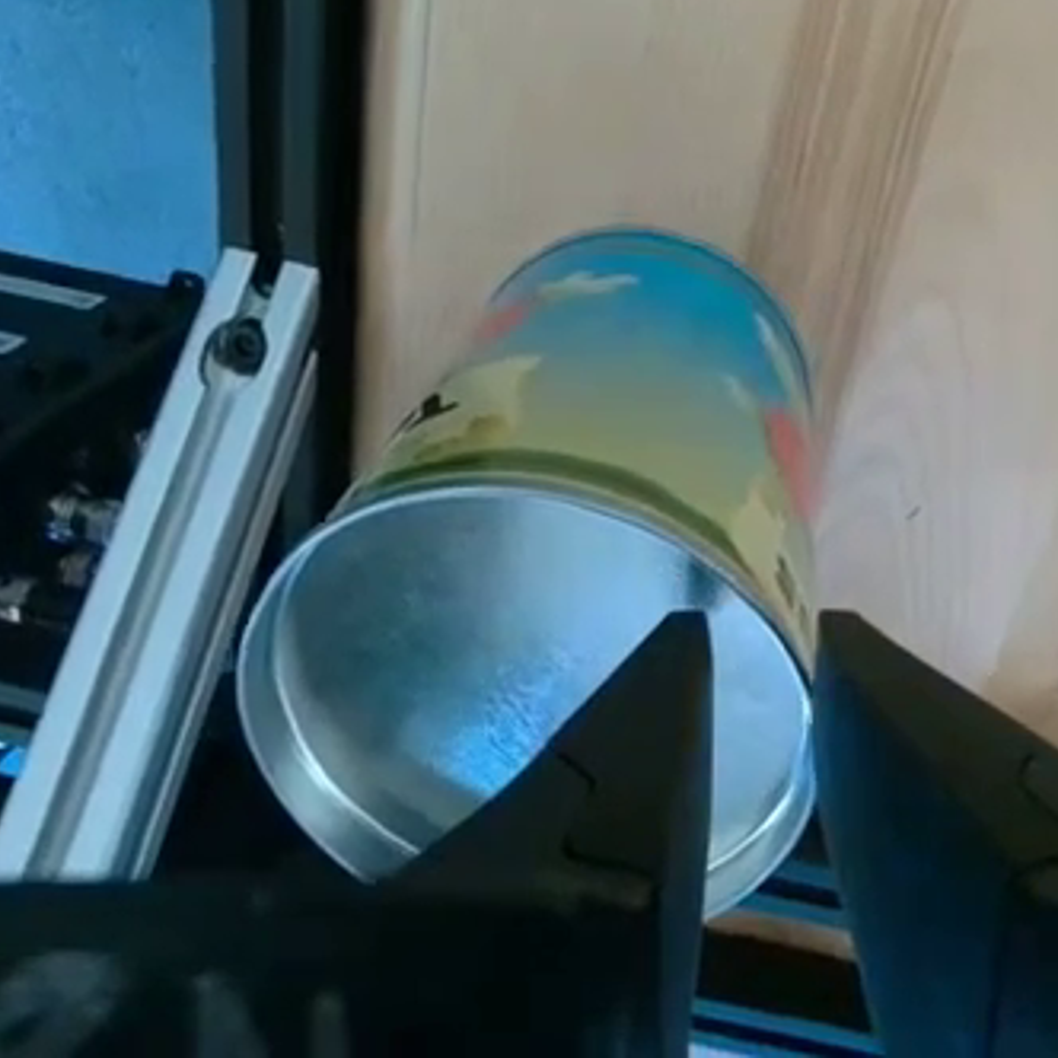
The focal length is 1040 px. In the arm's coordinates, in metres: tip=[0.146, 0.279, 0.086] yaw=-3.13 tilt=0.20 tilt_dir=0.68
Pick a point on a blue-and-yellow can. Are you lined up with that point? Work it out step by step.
Blue-and-yellow can: at (587, 457)
Going straight down, the gripper lands at: (787, 639)
Gap right in the image ≈ -0.023 m
Gap up in the image ≈ 0.017 m
Image right, in the arm's axes = (cos(yaw), sin(yaw)) = (cos(-3.13), sin(-3.13)) = (-1.000, -0.012)
Image up, in the arm's axes = (-sin(yaw), cos(yaw)) = (0.012, -1.000)
Move = gap right × image right + gap up × image up = -0.023 × (-1.000, -0.012) + 0.017 × (0.012, -1.000) = (0.023, -0.017) m
Goal = tip + move = (0.146, 0.279) + (0.023, -0.017) = (0.169, 0.262) m
Distance to move = √(0.023² + (-0.017)²) = 0.029 m
Lined up (within 0.02 m)? 0.029 ≥ 0.02, so no
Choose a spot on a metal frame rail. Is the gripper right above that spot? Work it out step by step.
Metal frame rail: at (141, 645)
Going straight down, the gripper lands at: (787, 639)
Gap right in the image ≈ -0.114 m
Gap up in the image ≈ -0.043 m
Image right, in the arm's axes = (cos(yaw), sin(yaw)) = (cos(-3.13), sin(-3.13)) = (-1.000, -0.012)
Image up, in the arm's axes = (-sin(yaw), cos(yaw)) = (0.012, -1.000)
Move = gap right × image right + gap up × image up = -0.114 × (-1.000, -0.012) + (-0.043) × (0.012, -1.000) = (0.113, 0.044) m
Goal = tip + move = (0.146, 0.279) + (0.113, 0.044) = (0.259, 0.323) m
Distance to move = √(0.113² + 0.044²) = 0.121 m
Lined up (within 0.02 m)? 0.121 ≥ 0.02, so no
